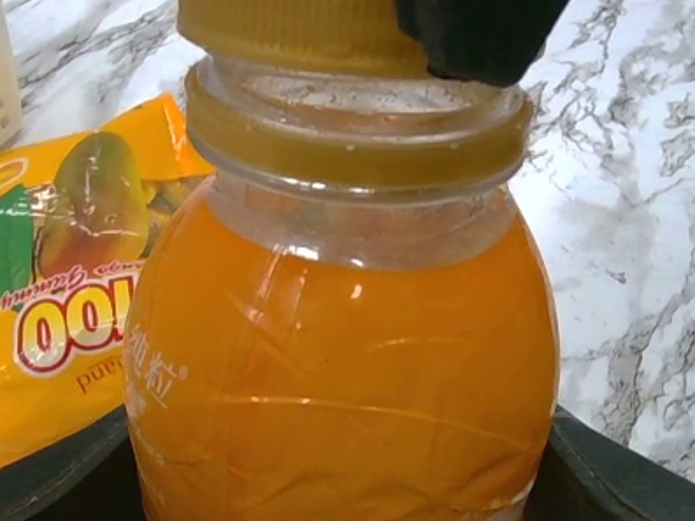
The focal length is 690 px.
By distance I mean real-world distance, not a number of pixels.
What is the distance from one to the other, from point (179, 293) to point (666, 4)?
1.650 ft

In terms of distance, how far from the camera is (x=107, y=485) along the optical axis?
0.099 metres

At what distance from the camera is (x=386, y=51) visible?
0.060 m

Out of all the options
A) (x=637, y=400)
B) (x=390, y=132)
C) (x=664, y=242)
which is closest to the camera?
(x=390, y=132)

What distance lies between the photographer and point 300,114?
0.067 meters

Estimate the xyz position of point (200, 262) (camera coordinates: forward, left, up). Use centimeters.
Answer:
(8.0, 1.7, 0.0)

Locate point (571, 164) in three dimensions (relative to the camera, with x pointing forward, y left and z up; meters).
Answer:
(0.396, -0.129, 0.055)

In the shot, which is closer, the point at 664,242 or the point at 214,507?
the point at 214,507

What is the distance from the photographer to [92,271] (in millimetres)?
275

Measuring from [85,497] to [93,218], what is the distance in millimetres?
223

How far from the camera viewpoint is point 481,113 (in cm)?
6.8

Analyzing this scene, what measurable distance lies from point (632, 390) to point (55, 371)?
0.246 m

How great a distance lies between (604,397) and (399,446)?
26.0 centimetres

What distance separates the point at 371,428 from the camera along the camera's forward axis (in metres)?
0.074

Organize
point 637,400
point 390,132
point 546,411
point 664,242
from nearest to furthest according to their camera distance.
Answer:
point 390,132
point 546,411
point 637,400
point 664,242

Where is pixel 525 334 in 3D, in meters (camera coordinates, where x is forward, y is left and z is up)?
(0.083, -0.022, -0.009)

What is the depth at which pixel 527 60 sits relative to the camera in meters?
0.061

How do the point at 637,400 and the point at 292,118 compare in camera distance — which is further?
the point at 637,400

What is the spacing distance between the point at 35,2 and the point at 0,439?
0.388 meters

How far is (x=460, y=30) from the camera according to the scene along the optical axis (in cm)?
5.3

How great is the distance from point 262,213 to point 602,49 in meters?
0.441

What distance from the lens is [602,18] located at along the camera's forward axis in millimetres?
476
